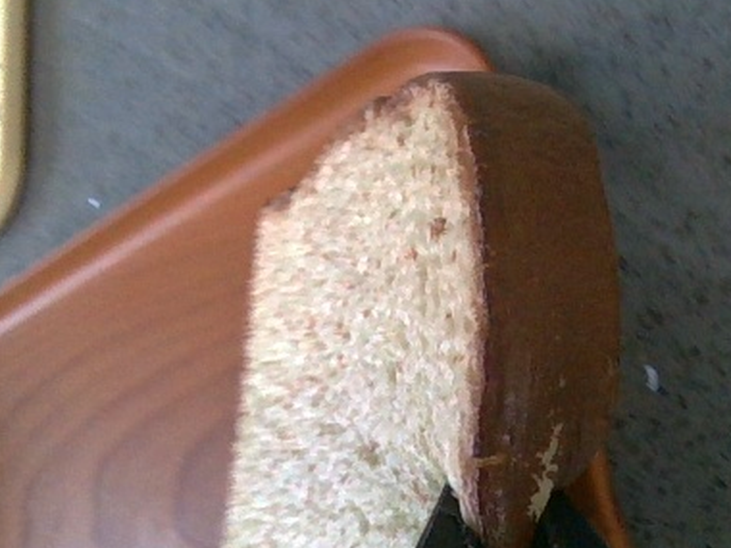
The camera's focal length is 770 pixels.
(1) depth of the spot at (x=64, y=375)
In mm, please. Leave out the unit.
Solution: 302
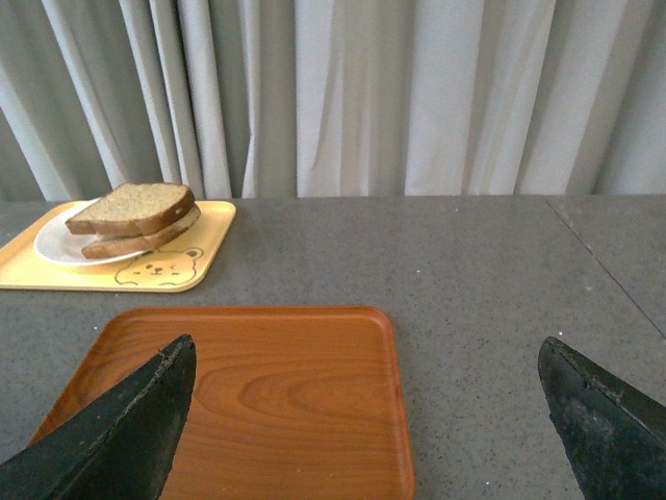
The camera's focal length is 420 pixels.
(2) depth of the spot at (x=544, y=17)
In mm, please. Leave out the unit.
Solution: 527
